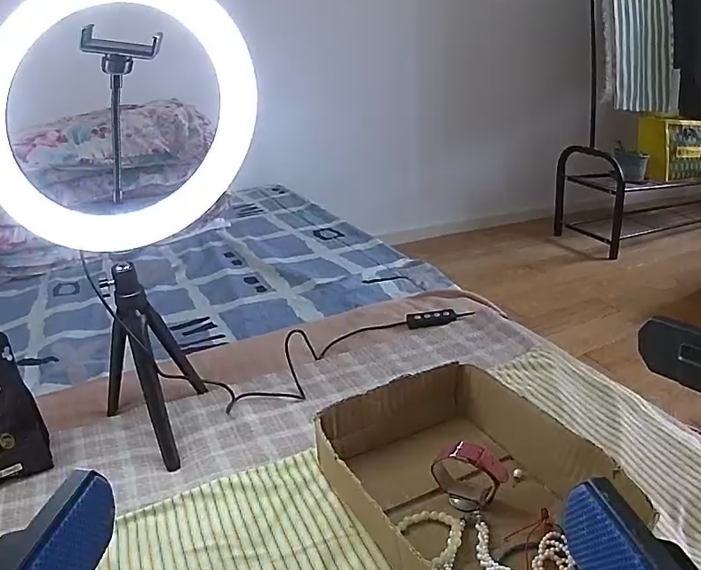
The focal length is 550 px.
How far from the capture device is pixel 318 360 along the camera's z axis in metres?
0.665

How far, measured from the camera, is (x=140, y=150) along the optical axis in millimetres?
1102

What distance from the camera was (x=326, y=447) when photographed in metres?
0.424

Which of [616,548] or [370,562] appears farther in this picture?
[370,562]

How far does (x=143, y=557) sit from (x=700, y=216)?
2822 mm

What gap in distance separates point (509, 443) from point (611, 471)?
0.115 m

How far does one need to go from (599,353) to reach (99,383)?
3.705ft

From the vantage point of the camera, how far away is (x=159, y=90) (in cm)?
154.7

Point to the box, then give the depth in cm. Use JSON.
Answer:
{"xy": [378, 517], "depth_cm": 35.9}

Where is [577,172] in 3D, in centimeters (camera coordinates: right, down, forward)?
(93.3, -47.1, 209.9)

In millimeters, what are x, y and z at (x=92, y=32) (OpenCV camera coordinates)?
(-216, -219, 394)

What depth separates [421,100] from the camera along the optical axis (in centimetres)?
192.8

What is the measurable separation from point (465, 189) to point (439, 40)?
0.598m

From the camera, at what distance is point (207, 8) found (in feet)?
1.346

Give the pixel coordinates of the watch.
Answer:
(475, 469)

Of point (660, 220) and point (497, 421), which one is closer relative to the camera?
point (497, 421)

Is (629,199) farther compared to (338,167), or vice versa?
(629,199)

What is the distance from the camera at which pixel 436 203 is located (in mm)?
2097

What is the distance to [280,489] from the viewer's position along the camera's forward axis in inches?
17.91
